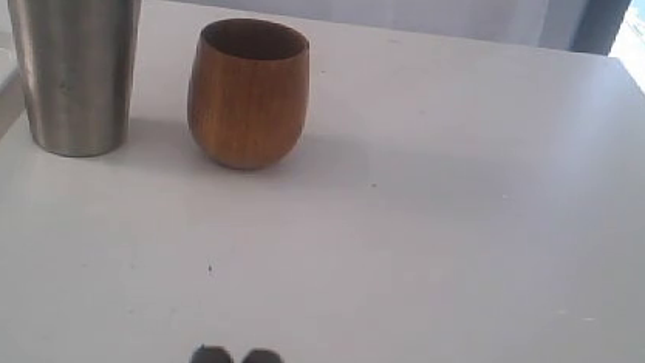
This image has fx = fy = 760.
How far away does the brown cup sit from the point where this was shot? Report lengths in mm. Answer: 447 mm.
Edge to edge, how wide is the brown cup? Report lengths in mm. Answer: 72 mm.
